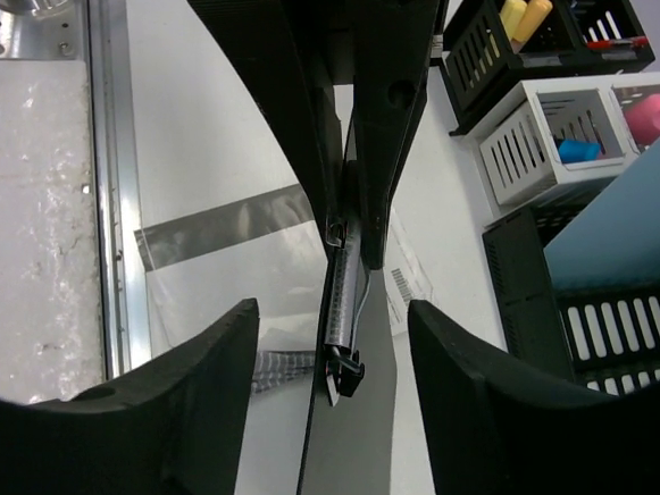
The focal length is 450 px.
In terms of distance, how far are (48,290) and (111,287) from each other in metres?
0.051

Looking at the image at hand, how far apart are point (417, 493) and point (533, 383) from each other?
0.398m

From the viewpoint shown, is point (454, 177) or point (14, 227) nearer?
point (14, 227)

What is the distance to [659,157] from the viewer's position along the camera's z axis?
0.311 meters

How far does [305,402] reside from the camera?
415mm

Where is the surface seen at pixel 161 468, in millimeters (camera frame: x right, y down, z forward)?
(-26, 34, 68)

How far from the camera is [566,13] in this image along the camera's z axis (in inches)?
17.70

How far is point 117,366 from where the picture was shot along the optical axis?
39.6 cm

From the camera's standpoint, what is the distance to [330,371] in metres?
0.134

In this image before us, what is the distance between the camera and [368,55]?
0.372 ft

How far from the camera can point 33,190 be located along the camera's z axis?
0.412 metres

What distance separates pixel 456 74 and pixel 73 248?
0.446m

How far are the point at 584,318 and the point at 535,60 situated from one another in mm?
286

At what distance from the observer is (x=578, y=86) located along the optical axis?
1.387 ft

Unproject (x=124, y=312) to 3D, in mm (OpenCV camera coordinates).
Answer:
(-187, 59, 409)

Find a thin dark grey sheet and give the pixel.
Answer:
[353,443]

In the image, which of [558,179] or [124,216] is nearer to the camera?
[558,179]

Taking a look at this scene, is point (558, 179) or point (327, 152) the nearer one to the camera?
point (327, 152)
